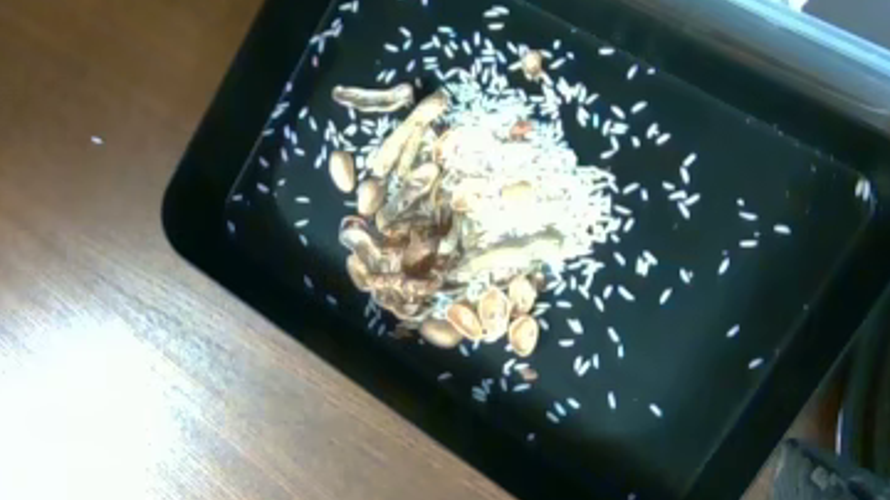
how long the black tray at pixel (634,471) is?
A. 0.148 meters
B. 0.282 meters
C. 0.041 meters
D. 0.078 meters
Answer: B
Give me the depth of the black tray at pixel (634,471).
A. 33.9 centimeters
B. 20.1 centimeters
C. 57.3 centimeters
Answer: A
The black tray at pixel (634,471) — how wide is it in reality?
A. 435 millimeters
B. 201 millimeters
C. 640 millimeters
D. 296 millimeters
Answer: B
